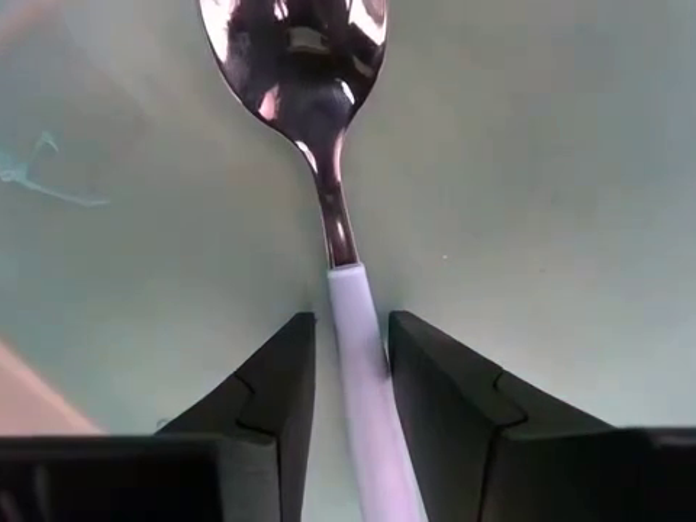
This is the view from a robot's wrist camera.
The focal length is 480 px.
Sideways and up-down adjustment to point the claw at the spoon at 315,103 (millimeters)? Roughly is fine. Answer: left by 11; up by 52
